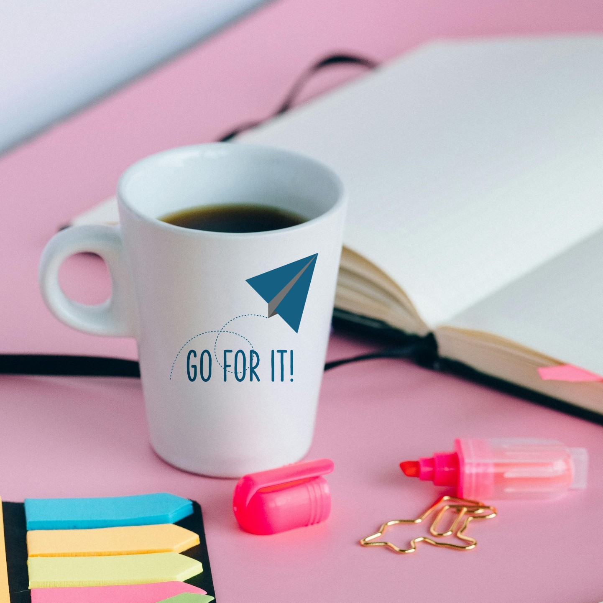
**From where this photo was taken, how far away is the pink highlighter cap? A rough figure will do.**
42 centimeters

**Find the real distance, not the image one, between the mug rim seen at 229,146 and the white ceramic mug seen at 218,302. A rough figure will do.**
7 centimeters

**How far away from the viewer does point 446,511 sit? A rough figure will do.**
44 centimeters

**How far is the pink highlighter seen at 504,468 away from point 16,377? A rough figure will do.**
19 centimeters

**What's the depth of the pink highlighter in this frame? A rough figure will do.**
44 centimeters

**Need depth of the mug rim from the camera. A rough figure will do.**
45 centimeters

